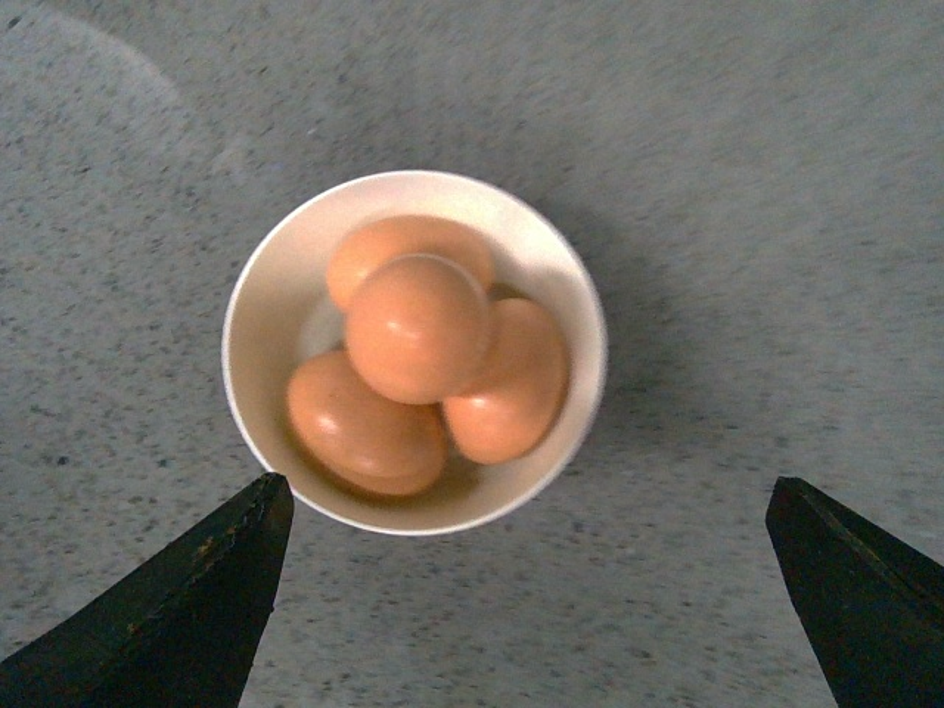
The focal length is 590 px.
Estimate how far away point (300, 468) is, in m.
0.179
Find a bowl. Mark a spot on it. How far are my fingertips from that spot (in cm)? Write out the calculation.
Where the fingertips would meet: pixel (518, 493), depth ≈ 10.0 cm
Bowl: pixel (283, 320), depth ≈ 20.4 cm
Ahead = object depth − fingertip depth = 20.4 − 10.0 = 10.4 cm
Right of the fingertips ≈ -7.3 cm
Down from the fingertips ≈ -3.7 cm
Distance = √(ahead² + right² + down²) = √(10.4² + (-7.3)² + (-3.7)²) = 13.2 cm
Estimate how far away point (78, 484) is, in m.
0.210
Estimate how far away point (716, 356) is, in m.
0.235
